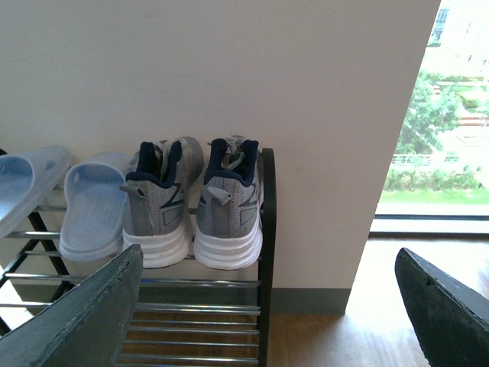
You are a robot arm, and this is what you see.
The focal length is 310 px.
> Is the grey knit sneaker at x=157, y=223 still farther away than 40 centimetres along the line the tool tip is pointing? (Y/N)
N
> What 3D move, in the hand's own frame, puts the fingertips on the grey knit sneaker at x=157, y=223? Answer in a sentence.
The TCP reaches the grey knit sneaker at x=157, y=223 after a tool-frame translation of 11.2 centimetres left, 14.6 centimetres down and 21.2 centimetres forward.
